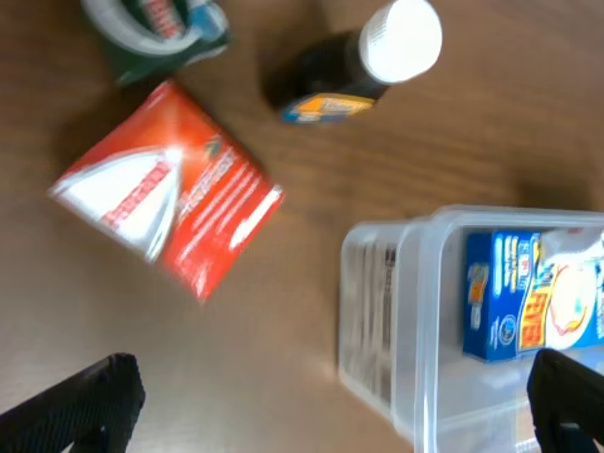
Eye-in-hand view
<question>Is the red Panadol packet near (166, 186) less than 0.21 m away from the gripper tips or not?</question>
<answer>yes</answer>
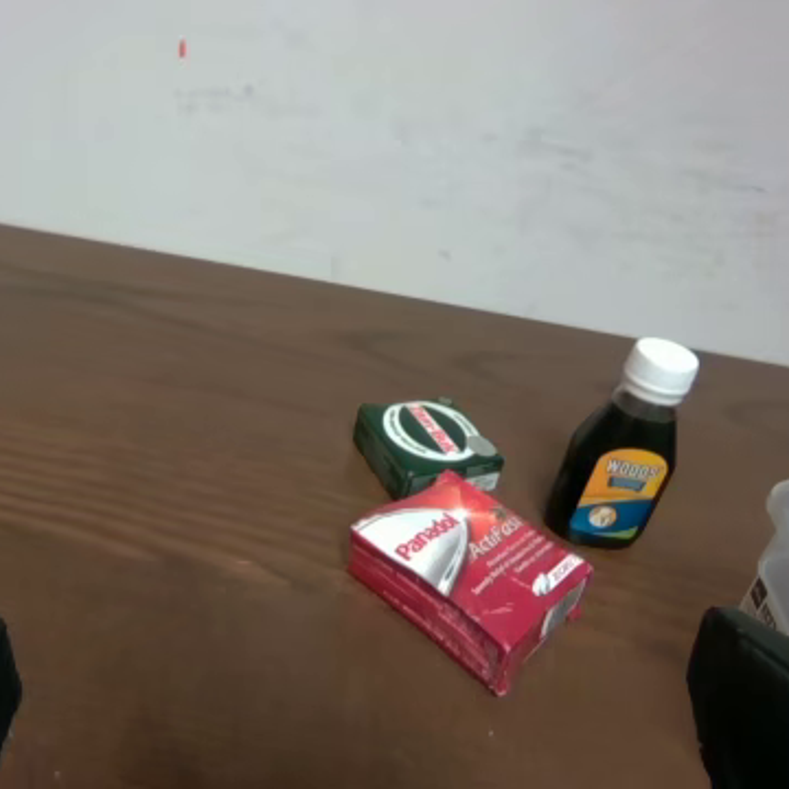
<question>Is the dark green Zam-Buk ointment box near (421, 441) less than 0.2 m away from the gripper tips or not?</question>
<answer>no</answer>
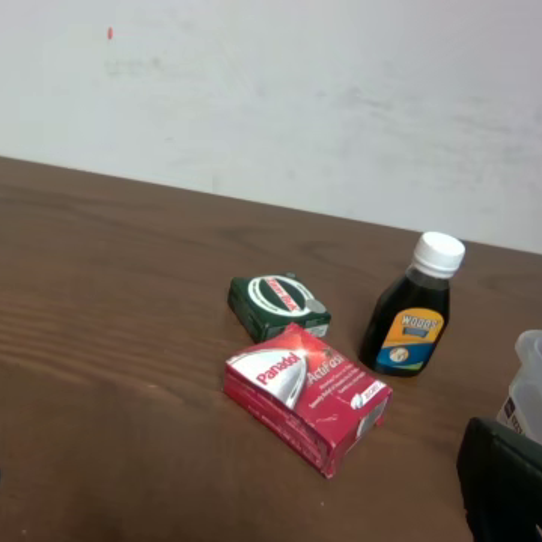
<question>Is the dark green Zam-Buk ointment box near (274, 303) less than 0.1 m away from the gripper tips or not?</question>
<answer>no</answer>
